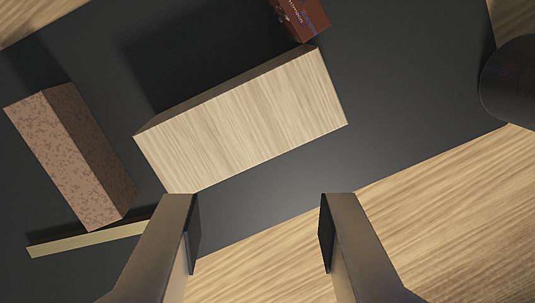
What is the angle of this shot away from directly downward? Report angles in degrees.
20

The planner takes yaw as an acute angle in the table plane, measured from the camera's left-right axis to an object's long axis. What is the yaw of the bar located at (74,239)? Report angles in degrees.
13

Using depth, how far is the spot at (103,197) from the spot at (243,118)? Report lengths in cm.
13

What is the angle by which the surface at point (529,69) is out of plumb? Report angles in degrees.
0

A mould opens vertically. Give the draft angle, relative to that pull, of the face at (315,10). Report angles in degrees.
90

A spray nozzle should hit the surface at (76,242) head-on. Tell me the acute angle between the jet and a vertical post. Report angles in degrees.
0

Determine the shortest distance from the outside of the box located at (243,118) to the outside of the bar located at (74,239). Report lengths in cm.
4

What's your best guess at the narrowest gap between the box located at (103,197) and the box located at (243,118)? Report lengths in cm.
5

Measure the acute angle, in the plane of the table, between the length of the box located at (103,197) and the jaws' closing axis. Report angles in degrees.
67

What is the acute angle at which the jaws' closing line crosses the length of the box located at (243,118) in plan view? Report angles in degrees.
25

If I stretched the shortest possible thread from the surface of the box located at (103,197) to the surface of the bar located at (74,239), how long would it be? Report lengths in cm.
2

